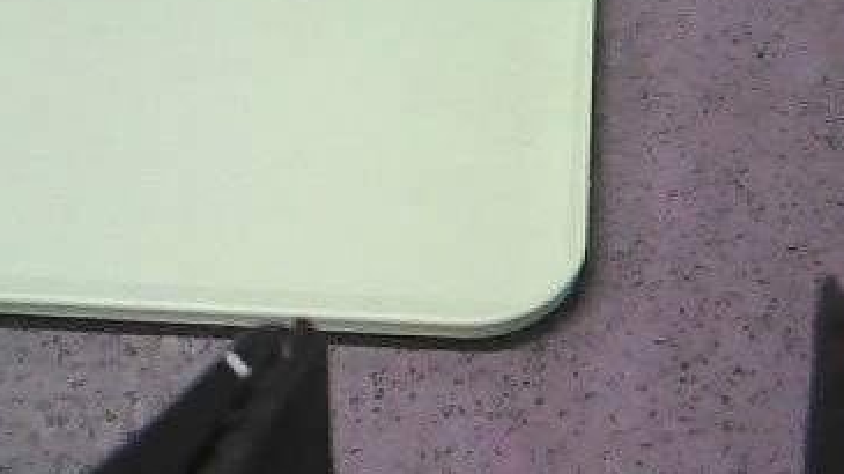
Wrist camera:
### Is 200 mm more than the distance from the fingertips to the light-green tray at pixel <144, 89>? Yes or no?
no

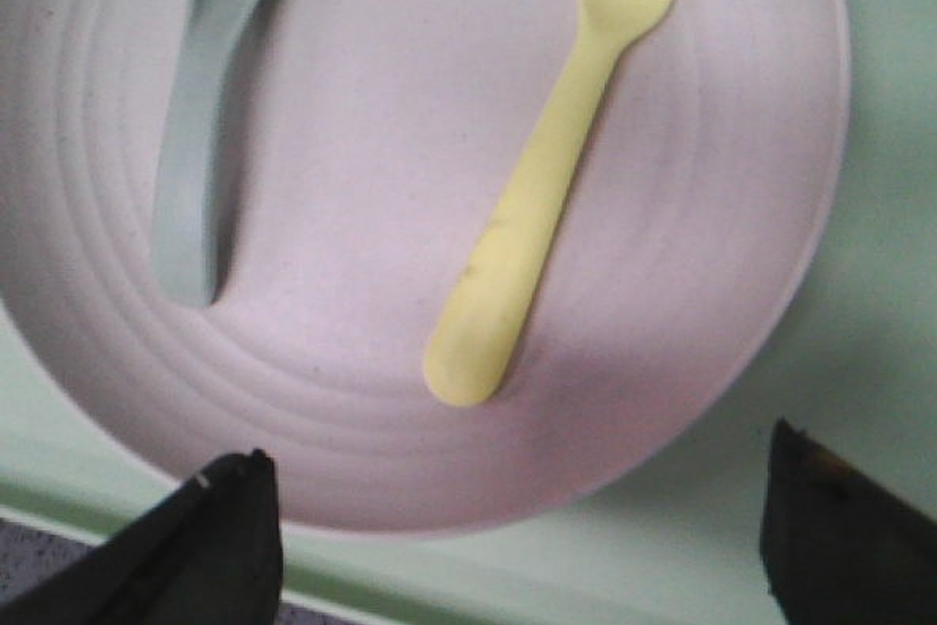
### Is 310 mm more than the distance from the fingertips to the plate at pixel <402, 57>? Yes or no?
yes

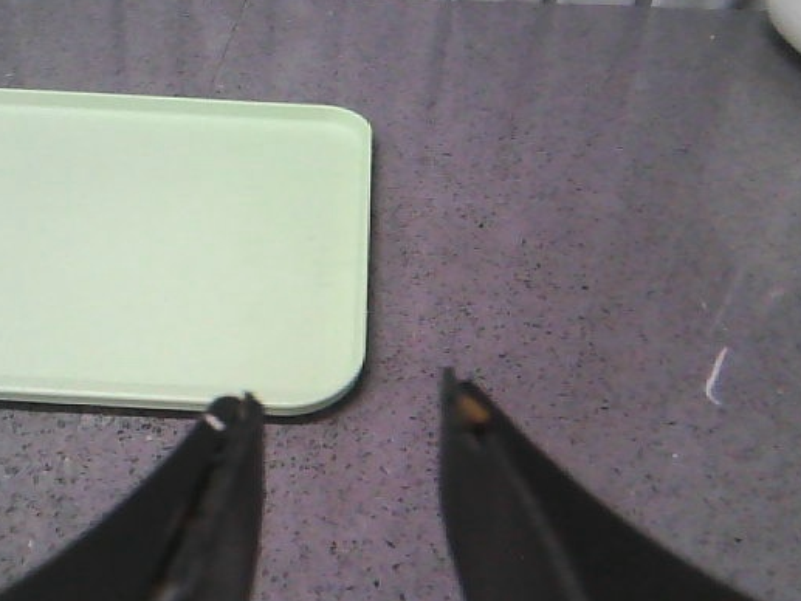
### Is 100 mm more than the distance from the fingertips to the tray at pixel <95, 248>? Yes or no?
no

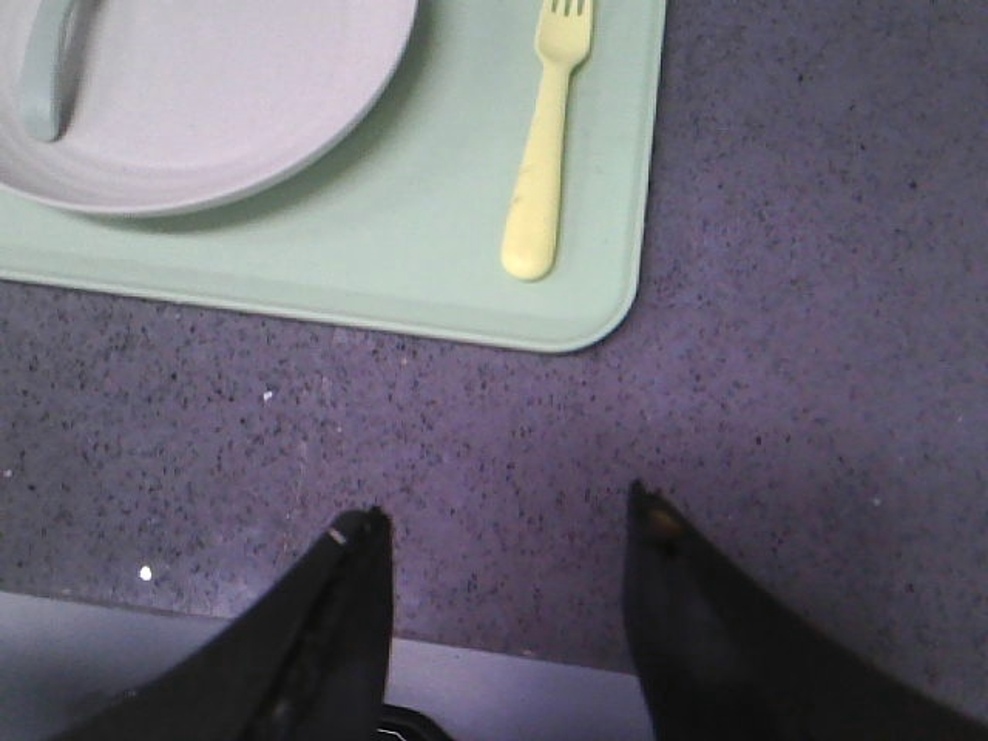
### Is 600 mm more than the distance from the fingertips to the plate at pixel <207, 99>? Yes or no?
yes

